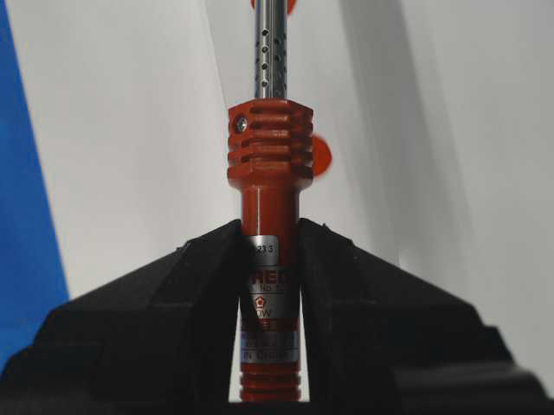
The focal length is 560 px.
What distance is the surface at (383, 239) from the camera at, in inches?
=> 8.4 in
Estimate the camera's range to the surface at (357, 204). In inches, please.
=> 8.4 in
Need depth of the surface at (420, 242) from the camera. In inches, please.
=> 9.0 in
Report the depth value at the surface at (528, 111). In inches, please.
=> 8.8 in
